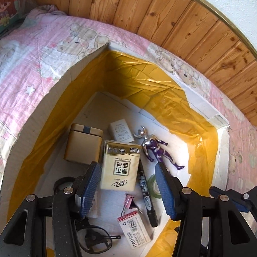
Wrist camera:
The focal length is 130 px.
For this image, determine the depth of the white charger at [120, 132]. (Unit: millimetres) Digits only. 218
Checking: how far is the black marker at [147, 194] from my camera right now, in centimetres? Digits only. 20.4
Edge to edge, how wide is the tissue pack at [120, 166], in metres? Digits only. 0.050
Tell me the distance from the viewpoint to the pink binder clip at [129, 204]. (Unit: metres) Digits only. 0.190
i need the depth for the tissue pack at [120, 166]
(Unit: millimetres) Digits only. 185
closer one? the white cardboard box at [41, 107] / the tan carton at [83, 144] white cardboard box
